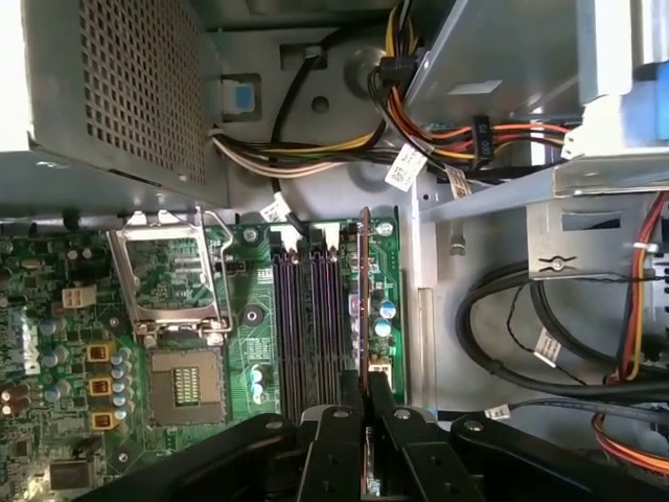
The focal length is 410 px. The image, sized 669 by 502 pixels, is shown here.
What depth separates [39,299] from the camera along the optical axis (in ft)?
0.723

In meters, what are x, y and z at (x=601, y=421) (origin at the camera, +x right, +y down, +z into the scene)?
(0.145, 0.090, 0.222)

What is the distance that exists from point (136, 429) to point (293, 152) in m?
0.173

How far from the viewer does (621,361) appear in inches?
7.27

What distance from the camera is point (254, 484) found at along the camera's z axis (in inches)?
3.90

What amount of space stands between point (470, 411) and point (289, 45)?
0.232 metres

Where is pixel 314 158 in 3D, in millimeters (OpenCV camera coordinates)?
(-11, -51, 217)

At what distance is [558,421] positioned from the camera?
0.238 meters

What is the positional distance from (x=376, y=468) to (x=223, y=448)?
0.051 metres

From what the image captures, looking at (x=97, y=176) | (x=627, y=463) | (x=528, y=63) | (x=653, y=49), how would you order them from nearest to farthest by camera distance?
(x=653, y=49) → (x=97, y=176) → (x=528, y=63) → (x=627, y=463)

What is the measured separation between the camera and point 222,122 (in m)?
0.225

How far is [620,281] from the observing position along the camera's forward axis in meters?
0.178

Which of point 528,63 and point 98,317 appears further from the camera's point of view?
point 98,317

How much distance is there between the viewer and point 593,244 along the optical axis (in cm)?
18.0

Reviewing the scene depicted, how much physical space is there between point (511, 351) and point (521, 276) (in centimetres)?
4.8

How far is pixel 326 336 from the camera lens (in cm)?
21.7

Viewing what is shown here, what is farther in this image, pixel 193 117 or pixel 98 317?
pixel 98 317

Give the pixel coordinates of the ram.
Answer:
(365, 303)
